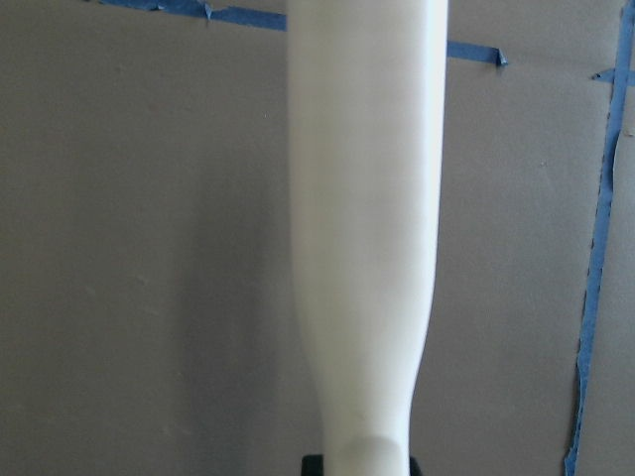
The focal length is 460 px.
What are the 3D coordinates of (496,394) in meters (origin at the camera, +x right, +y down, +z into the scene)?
(0.118, 0.105, 0.304)

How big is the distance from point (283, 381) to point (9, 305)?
0.560 ft

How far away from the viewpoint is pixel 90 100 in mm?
274

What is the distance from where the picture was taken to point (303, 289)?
124 mm

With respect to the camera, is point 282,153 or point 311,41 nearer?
point 311,41

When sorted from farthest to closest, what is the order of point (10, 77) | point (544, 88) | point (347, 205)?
point (544, 88) > point (10, 77) > point (347, 205)

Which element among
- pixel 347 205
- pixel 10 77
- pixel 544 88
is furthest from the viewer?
pixel 544 88

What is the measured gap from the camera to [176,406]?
0.933ft

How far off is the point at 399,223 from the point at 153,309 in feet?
0.69

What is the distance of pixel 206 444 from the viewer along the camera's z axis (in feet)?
0.94

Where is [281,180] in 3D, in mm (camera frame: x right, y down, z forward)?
(-23, -35, 287)

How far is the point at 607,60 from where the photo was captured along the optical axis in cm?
30.5

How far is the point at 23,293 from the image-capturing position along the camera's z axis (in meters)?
0.27

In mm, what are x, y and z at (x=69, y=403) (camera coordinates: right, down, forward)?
(-151, 101, 278)

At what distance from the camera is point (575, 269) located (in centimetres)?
30.7

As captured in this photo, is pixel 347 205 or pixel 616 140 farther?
pixel 616 140

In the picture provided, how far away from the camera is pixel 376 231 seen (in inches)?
4.62

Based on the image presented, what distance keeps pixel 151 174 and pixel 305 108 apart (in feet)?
0.61

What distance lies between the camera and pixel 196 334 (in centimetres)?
28.4

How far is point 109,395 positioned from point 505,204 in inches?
10.92

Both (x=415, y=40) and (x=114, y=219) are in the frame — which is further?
(x=114, y=219)

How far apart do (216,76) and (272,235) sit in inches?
4.06

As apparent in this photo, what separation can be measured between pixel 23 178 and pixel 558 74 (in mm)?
342
